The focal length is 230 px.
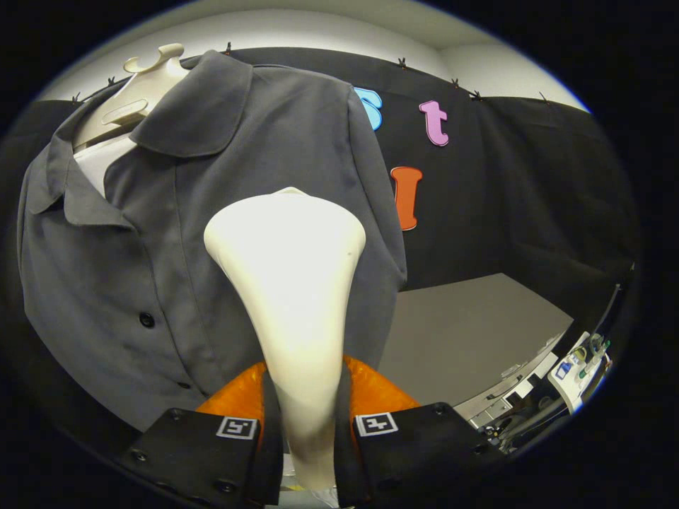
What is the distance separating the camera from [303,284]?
0.112m

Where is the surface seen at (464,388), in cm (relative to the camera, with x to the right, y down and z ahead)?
(19.9, 22.3, 25.3)

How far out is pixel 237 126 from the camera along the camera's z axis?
0.128 meters

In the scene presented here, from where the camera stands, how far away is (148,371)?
0.477 feet

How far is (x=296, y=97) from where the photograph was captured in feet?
0.459

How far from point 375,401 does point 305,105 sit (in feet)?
0.728

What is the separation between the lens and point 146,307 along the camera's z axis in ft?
0.447

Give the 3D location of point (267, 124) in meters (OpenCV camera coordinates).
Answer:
(-0.047, -0.109, 0.136)

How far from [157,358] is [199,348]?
0.052m

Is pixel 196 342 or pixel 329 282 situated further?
pixel 196 342

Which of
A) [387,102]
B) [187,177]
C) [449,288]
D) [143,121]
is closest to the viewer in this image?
[143,121]

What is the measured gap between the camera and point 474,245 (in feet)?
4.151

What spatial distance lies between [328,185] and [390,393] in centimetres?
15.8

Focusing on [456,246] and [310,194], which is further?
[456,246]

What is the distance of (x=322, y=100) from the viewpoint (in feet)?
0.490

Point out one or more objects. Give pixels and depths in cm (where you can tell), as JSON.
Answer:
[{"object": "white garment steamer", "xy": [290, 283], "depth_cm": 11.0}, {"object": "grey tabletop", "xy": [470, 332], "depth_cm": 38.1}, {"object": "dark grey buttoned shirt", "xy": [131, 268], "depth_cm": 12.4}, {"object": "cream mannequin hanger", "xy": [141, 88]}]

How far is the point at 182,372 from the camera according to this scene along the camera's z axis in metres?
0.157

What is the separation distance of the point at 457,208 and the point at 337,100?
1.166 meters
